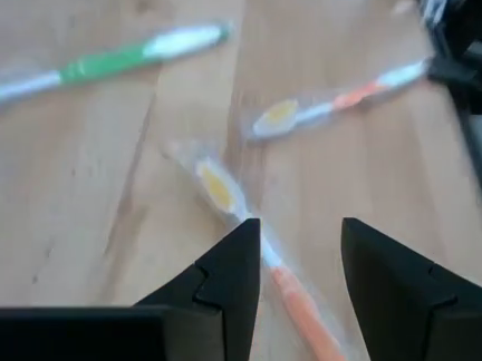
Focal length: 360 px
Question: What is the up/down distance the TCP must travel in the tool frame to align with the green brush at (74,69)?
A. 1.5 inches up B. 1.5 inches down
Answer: A

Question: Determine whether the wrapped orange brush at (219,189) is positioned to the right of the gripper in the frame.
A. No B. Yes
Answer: A

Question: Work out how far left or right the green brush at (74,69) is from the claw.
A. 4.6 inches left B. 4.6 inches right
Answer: A

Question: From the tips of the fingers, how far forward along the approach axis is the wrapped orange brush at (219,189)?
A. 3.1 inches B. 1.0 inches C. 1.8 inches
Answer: A

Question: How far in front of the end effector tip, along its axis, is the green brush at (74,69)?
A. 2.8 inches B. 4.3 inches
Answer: B

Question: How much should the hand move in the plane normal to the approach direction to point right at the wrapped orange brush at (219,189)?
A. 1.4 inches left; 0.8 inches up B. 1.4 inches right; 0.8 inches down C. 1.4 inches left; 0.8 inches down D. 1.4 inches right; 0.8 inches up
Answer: C

